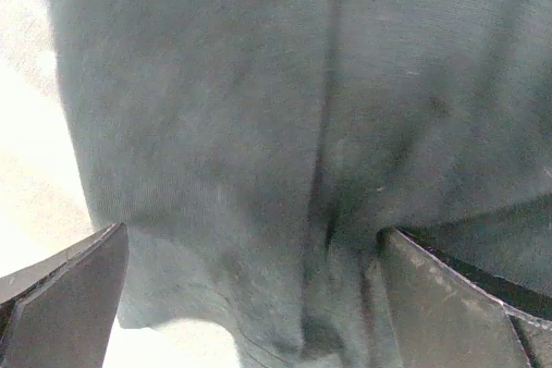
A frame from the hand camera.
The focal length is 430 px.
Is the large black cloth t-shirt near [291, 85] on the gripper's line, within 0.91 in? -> No.
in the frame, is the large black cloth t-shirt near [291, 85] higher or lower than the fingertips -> Higher.
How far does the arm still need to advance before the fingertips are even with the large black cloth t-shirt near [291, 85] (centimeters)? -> About 2.4 cm.
